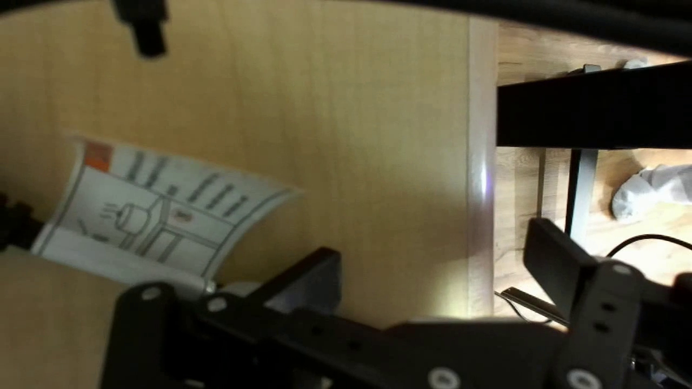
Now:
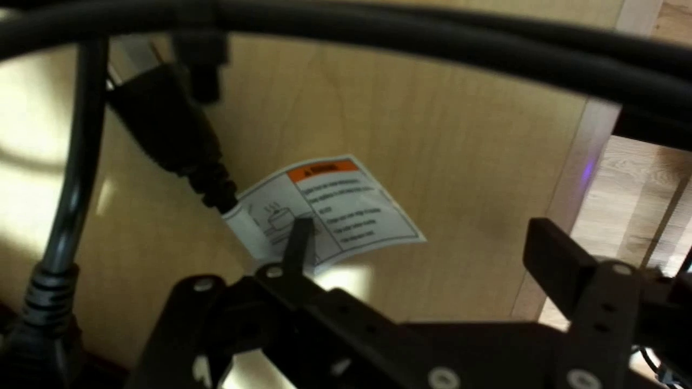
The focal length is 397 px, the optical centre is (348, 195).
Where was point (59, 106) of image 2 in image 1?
out of view
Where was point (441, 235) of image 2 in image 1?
hidden
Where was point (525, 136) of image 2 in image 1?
[425, 219]
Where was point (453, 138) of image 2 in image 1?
[360, 245]
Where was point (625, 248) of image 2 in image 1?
[519, 227]
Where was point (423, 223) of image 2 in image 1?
hidden
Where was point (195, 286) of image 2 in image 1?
on the gripper
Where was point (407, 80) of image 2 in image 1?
[295, 206]
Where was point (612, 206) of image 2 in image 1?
[497, 196]
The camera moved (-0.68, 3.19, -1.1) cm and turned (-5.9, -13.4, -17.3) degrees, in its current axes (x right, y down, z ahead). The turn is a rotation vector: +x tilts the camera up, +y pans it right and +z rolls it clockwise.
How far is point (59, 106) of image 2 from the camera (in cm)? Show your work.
In image 1: out of view, so can't triangulate
Estimated depth ≈ 13.2 cm
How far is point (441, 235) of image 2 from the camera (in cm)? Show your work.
In image 1: hidden, so can't triangulate
Estimated depth ≈ 16.9 cm
